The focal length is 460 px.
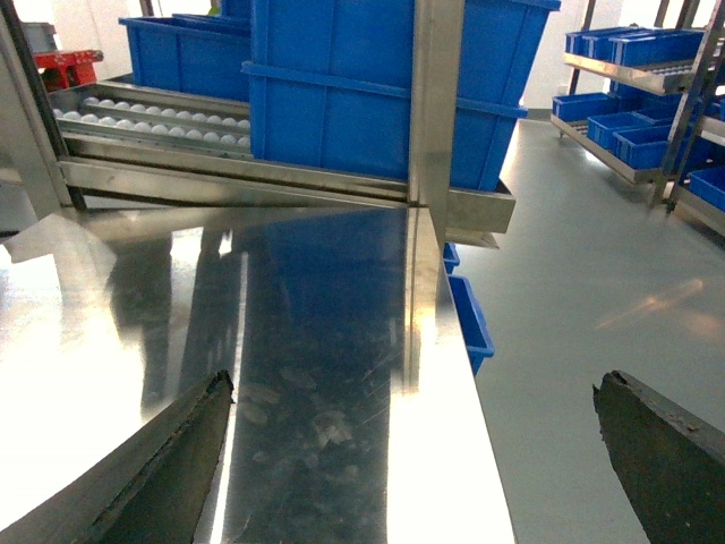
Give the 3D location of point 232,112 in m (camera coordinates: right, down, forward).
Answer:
(-0.351, -0.432, 1.146)

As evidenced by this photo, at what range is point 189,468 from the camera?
85 mm

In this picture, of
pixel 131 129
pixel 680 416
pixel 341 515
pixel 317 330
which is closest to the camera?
pixel 680 416

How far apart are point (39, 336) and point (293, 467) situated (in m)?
0.32

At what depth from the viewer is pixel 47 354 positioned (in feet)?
1.41

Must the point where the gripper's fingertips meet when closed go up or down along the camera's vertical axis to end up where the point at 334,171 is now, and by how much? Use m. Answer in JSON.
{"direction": "up", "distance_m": 0.216}

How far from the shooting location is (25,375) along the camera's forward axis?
40.4 centimetres

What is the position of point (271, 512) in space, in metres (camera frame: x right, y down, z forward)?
(-0.064, 0.150, 0.292)

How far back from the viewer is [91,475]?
0.233 feet

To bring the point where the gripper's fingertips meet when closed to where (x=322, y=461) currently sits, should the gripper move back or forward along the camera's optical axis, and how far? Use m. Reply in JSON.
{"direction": "forward", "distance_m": 0.225}

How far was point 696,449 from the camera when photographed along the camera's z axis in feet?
0.23

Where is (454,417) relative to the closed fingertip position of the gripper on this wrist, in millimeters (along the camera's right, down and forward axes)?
(59, 87, 262)

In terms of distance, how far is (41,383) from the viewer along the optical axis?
395 mm

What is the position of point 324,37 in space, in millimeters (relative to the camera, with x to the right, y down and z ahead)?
(-73, -389, 715)

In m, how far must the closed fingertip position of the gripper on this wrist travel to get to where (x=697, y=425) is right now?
0.05

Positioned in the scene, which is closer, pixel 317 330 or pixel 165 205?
pixel 317 330

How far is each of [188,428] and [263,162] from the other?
747 mm

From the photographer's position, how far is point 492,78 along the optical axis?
0.73 metres

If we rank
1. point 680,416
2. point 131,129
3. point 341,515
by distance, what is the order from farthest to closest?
point 131,129, point 341,515, point 680,416

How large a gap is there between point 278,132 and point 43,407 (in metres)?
0.57

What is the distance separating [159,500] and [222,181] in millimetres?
739

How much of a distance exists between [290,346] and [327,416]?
101 mm

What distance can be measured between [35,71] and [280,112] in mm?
361

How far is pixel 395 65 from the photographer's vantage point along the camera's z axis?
2.388ft

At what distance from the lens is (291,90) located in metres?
0.76

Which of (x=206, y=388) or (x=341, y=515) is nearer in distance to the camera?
(x=206, y=388)

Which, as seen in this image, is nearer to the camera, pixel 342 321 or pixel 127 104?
pixel 342 321
